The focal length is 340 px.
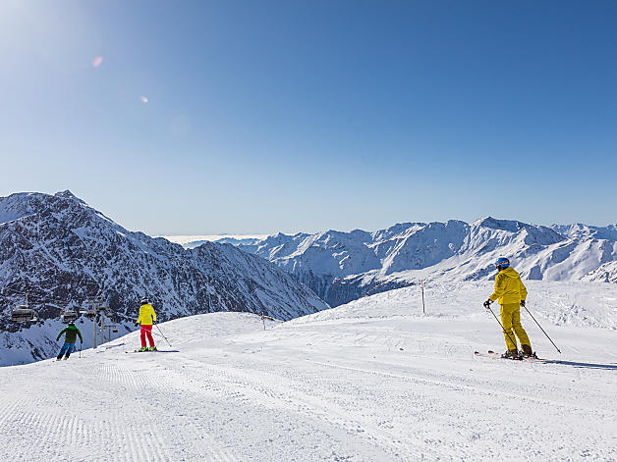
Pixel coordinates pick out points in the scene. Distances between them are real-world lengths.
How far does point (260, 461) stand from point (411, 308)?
17582 millimetres

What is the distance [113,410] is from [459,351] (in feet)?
24.5

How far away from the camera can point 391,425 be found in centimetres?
340

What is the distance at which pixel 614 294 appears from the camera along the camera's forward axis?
49.8ft

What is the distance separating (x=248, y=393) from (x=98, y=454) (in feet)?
7.41

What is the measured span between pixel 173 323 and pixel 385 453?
26873 mm

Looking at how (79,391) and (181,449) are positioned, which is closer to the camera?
(181,449)

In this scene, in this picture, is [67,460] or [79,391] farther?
[79,391]

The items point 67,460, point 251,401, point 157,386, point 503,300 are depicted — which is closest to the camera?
point 67,460

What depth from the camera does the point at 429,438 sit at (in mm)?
3072

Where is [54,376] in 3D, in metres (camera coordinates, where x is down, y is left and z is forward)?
(3.00, 5.24, 7.09)

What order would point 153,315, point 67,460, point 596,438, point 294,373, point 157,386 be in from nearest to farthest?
point 67,460
point 596,438
point 157,386
point 294,373
point 153,315

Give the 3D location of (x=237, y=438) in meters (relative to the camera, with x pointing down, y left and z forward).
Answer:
(1.85, 0.63, 3.06)

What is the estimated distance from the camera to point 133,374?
6.87 meters

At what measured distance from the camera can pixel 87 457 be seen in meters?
2.64

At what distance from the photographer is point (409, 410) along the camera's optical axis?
12.6 ft

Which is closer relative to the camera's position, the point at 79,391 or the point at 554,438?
the point at 554,438

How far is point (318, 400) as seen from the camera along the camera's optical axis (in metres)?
4.32

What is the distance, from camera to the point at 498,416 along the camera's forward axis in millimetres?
3613

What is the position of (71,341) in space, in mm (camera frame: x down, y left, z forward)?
(4560, 9746, 14117)

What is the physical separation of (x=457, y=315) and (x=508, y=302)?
27.3 ft

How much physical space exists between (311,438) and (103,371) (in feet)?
21.7

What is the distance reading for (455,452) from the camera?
9.23ft
